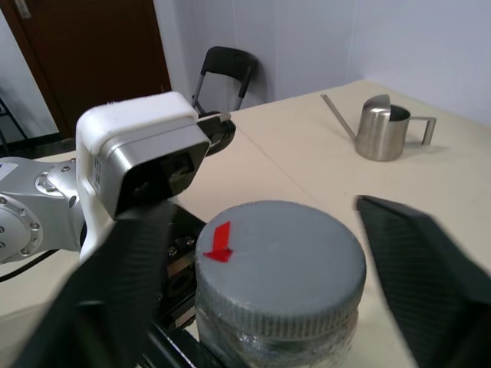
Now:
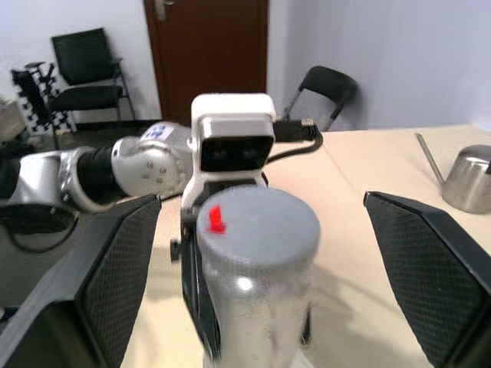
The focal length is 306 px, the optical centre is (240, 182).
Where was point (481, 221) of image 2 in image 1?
[396, 167]
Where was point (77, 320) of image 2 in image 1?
on the gripper
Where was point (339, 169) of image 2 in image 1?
[257, 146]
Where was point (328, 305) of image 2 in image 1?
hidden
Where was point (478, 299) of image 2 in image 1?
on the gripper
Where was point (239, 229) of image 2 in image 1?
moved
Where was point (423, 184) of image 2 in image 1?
[338, 143]
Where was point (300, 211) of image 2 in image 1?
moved
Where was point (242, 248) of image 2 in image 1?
moved
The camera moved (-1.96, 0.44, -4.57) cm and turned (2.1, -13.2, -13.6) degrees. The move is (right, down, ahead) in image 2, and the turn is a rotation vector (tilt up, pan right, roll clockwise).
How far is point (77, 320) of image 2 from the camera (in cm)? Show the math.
Match in image 1: it moves with the camera, so can't triangulate
Depth ≈ 5.8 cm
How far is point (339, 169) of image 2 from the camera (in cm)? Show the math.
Match in image 1: (257, 146)
Lens distortion: small
Without the rotation = (257, 146) rotated by (-2.1, 13.2, 13.6) degrees = (336, 170)
Parallax in x = 336 - 339 = -3 px, too small to triangulate
Depth ≈ 58.9 cm
